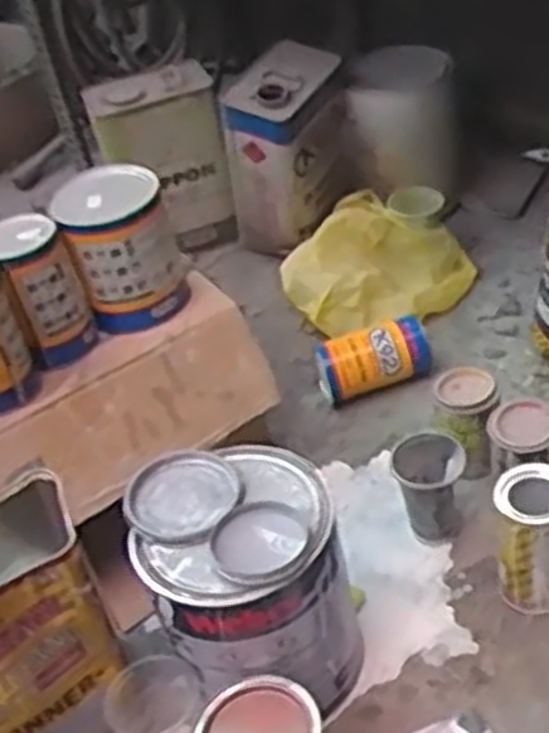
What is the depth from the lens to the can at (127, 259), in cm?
95.4
